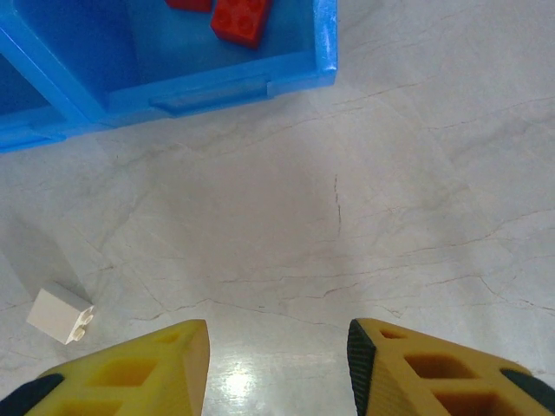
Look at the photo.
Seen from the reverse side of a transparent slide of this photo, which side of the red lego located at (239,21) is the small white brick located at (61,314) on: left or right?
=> Right
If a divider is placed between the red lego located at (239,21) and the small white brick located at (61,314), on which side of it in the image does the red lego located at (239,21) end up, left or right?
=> Right
